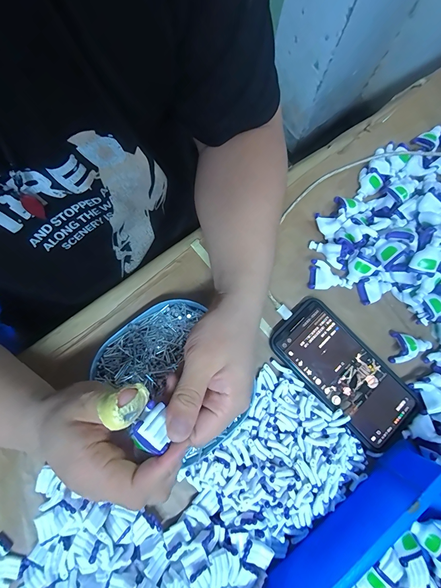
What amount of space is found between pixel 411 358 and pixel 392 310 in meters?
0.057

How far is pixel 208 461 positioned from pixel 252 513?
0.061m

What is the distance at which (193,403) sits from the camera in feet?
0.623

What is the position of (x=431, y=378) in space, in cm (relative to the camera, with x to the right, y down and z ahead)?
(22.3, 8.9, 30.0)

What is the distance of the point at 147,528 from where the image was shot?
0.272 meters

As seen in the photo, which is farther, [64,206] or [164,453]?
[64,206]

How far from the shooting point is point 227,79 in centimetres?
23.4

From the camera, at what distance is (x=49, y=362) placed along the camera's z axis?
0.994 feet

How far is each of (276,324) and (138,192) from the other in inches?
8.19

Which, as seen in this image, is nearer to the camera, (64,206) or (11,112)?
(11,112)

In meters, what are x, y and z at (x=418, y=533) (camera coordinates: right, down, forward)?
(0.193, 0.233, 0.277)

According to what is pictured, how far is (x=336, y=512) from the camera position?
0.290 meters

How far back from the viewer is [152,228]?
14.05 inches

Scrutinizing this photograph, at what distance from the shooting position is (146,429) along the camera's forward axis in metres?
0.181

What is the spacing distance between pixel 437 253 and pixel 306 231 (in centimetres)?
13.4

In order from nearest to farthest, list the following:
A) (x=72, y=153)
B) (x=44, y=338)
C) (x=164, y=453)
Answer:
(x=164, y=453) → (x=72, y=153) → (x=44, y=338)

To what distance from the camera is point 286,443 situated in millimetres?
286

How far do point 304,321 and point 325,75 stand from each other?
90.1 cm

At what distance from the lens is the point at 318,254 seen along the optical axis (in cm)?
33.6

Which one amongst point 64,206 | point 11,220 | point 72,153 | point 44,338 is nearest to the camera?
point 72,153

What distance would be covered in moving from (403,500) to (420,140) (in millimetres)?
412

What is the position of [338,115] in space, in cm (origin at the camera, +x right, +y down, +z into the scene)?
(47.5, -72.0, 114.7)

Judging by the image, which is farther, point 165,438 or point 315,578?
point 315,578
